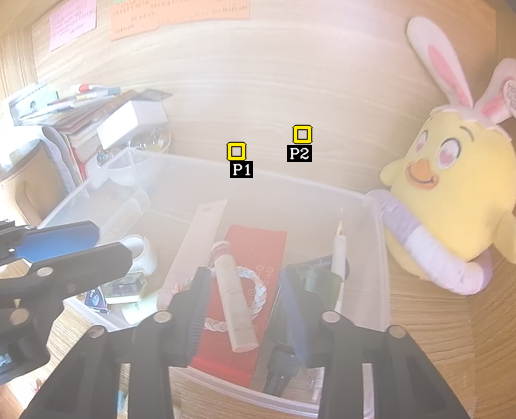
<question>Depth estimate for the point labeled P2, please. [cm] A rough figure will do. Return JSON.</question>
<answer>{"result_cm": 27}</answer>
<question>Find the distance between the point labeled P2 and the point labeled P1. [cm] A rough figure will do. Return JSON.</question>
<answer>{"result_cm": 9}</answer>
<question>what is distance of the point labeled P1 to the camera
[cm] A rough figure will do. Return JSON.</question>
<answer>{"result_cm": 31}</answer>
